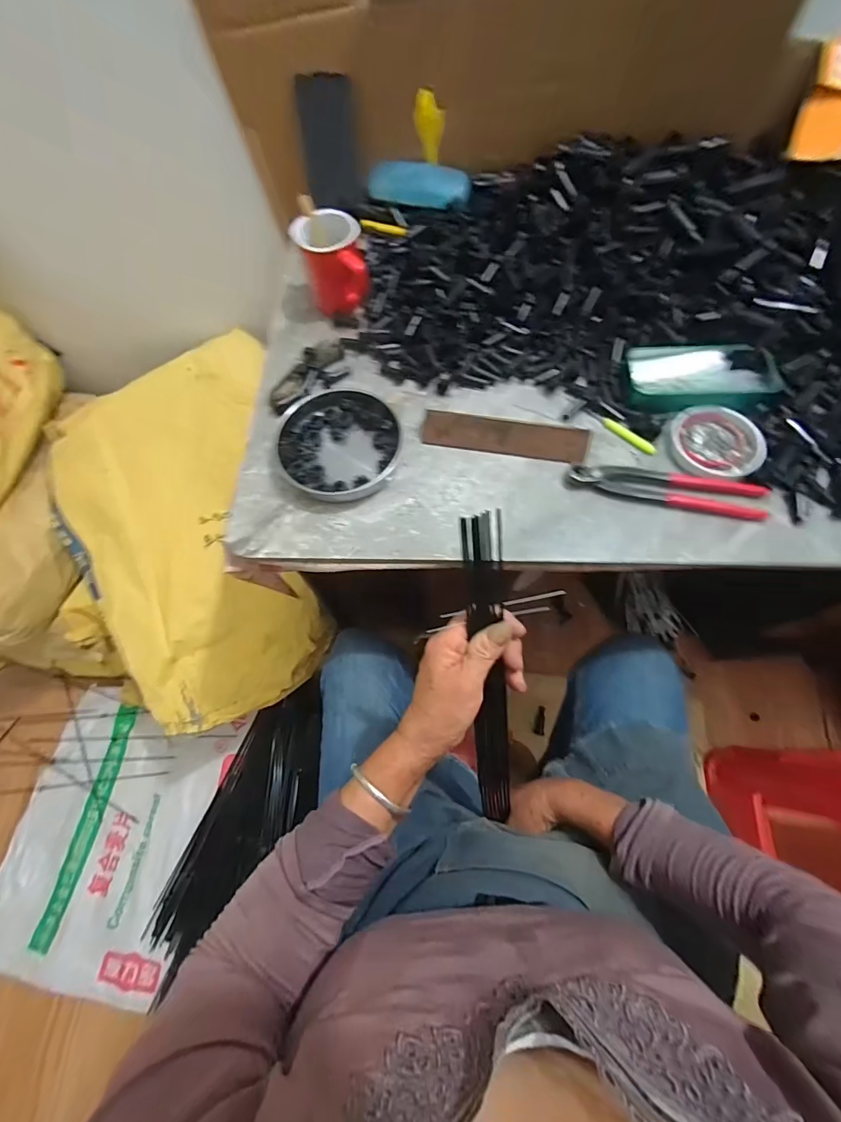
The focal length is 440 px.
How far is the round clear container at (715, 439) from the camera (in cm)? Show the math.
Edges: (664, 443), (766, 443)
True size across the line of sight ≈ 11.0 cm
Size in the image = 766 - 664 = 102 px
Distance = focal length × true size / size in the image = 440 × 11.0 / 102 = 47.5 cm
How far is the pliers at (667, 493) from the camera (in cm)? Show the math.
Edges: (564, 477), (766, 509)
True size across the line of sight ≈ 20.9 cm
Size in the image = √((766 - 564)² + (509 - 477)²) = 205 px
Distance = focal length × true size / size in the image = 440 × 20.9 / 205 = 44.9 cm
